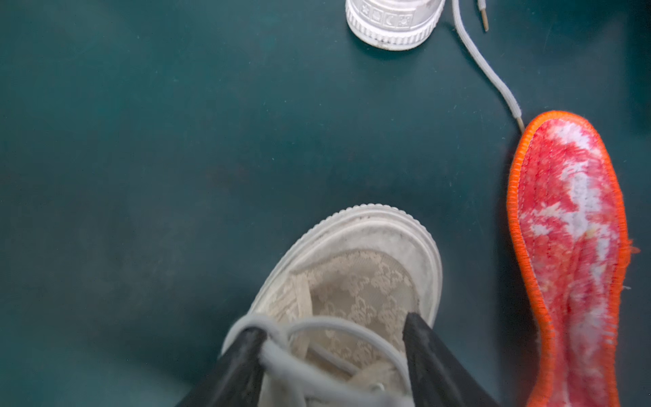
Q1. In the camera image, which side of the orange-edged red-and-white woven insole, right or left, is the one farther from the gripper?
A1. right

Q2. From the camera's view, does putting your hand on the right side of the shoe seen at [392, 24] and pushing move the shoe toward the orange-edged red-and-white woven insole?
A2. no

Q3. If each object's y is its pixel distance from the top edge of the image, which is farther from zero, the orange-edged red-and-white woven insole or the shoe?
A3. the orange-edged red-and-white woven insole

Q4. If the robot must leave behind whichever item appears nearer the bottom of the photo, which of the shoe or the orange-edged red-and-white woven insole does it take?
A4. the shoe

